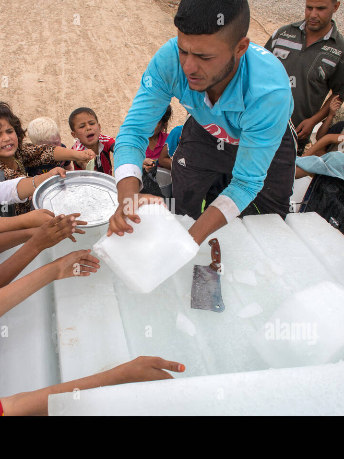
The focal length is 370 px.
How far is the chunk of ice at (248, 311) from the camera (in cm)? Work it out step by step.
Endpoints: (238, 316), (261, 306)
Actual size ~ 10.6 cm
Apparent size = sqrt((261 - 238)**2 + (316 - 306)**2) = 25 px
Distance = focal length * actual size / apparent size = 370 * 10.6 / 25 = 156.9 cm
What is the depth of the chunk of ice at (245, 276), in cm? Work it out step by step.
Endpoints: (233, 274), (257, 280)
Actual size ~ 11.4 cm
Apparent size = sqrt((257 - 233)**2 + (280 - 274)**2) = 25 px
Distance = focal length * actual size / apparent size = 370 * 11.4 / 25 = 168.7 cm
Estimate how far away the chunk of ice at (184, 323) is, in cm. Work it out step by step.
Endpoints: (176, 318), (196, 332)
Actual size ~ 10.0 cm
Apparent size = sqrt((196 - 176)**2 + (332 - 318)**2) = 24 px
Distance = focal length * actual size / apparent size = 370 * 10.0 / 24 = 154.2 cm
